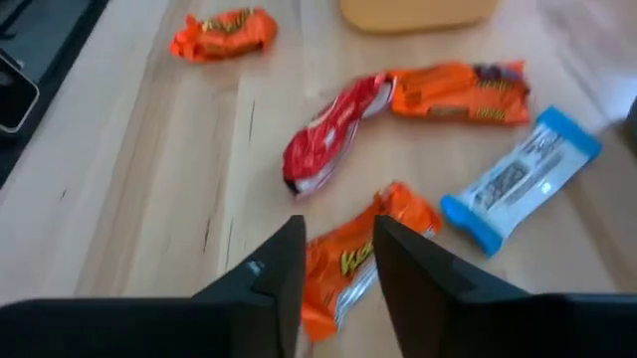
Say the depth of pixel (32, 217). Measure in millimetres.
180
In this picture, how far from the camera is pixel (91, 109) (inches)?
8.9
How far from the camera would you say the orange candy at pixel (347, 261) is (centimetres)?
13.5
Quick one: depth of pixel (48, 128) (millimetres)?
219
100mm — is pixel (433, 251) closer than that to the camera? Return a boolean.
True
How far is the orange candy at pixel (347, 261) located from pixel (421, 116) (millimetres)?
106
